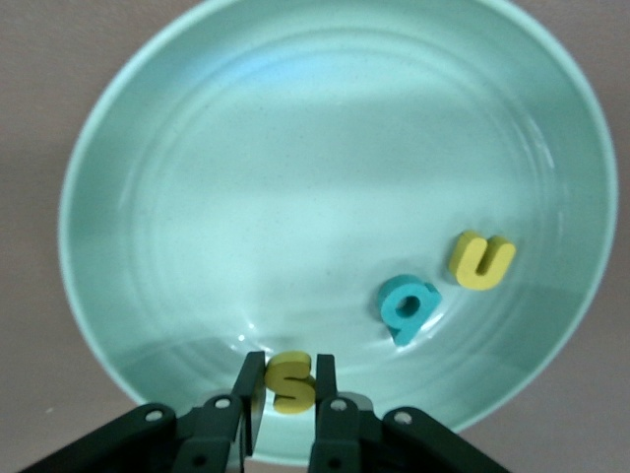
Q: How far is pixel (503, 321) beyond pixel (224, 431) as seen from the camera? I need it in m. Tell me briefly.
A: About 0.066 meters further away.
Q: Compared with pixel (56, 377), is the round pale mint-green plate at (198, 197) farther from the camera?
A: no
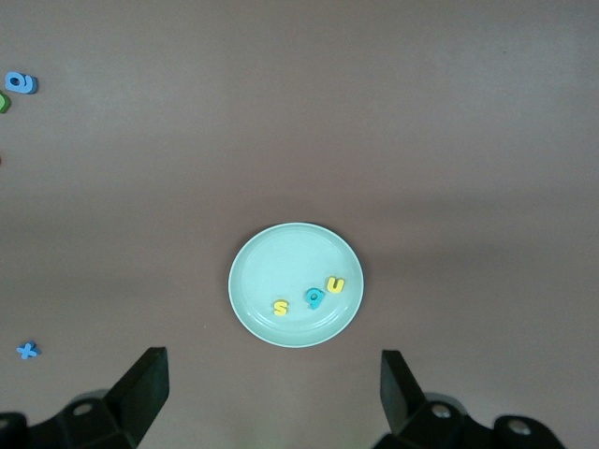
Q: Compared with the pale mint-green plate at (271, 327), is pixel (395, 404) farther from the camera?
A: no
